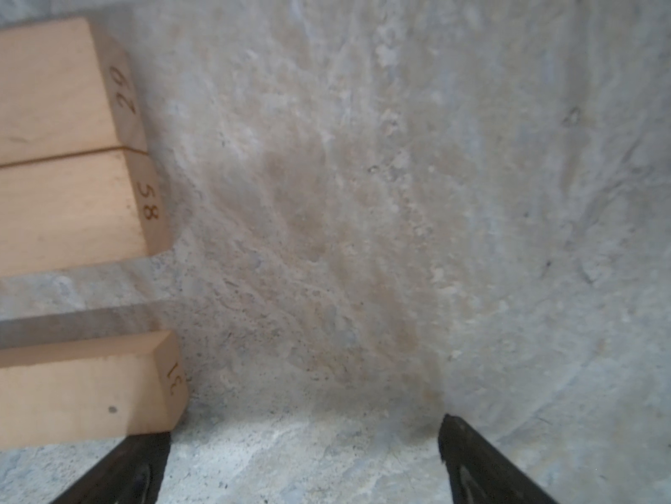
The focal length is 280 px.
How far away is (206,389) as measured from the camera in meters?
0.09

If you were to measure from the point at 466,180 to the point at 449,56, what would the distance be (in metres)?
0.03

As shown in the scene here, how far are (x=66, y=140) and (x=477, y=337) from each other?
126 millimetres

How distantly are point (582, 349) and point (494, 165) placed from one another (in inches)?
2.60

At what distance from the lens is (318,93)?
0.262 feet

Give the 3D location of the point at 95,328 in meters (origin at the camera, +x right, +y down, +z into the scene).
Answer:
(-0.078, 0.023, 0.081)

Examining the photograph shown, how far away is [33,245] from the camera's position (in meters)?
0.06

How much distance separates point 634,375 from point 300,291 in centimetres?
11.7

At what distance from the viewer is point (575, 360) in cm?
10.3

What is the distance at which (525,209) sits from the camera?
0.304 ft

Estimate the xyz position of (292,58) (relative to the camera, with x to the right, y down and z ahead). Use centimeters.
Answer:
(-1.2, -4.8, 7.8)

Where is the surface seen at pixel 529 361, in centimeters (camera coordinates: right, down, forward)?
(6.4, 3.5, 10.1)

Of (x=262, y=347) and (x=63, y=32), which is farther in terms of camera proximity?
(x=262, y=347)

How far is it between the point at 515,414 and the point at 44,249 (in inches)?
5.98

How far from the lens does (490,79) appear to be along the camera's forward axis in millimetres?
85

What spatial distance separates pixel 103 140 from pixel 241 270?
0.04 metres

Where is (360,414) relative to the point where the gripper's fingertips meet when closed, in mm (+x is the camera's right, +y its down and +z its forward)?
(21, -4, 7)

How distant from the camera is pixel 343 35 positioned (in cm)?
7.9

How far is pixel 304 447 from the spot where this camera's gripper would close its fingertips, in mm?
11

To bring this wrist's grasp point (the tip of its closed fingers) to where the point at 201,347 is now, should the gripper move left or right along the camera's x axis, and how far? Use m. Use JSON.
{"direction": "left", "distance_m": 0.032}

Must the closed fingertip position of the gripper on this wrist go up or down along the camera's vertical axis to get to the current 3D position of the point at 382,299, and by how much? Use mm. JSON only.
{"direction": "up", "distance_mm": 42}

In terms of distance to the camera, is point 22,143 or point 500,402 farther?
point 500,402

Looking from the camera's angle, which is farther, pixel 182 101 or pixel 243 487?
pixel 243 487

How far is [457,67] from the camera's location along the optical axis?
3.30 inches

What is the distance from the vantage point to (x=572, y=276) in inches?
3.86
